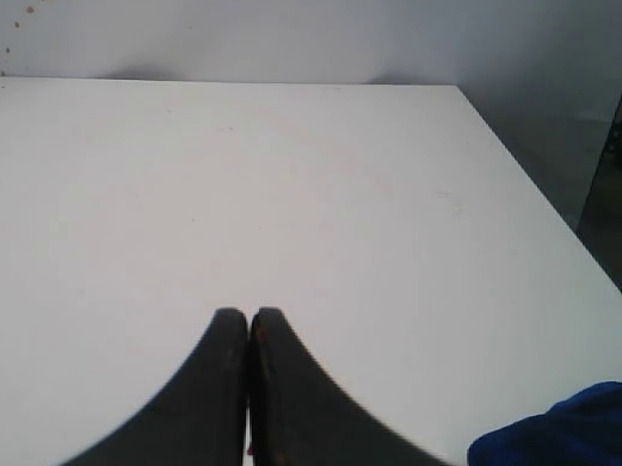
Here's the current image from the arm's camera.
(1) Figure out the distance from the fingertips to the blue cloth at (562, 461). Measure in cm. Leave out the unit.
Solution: 24.4
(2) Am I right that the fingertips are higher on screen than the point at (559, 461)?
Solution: yes
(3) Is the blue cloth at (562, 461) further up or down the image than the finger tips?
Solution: down
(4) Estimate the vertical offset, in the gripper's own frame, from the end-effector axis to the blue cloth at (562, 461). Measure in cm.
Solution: 13.9 down
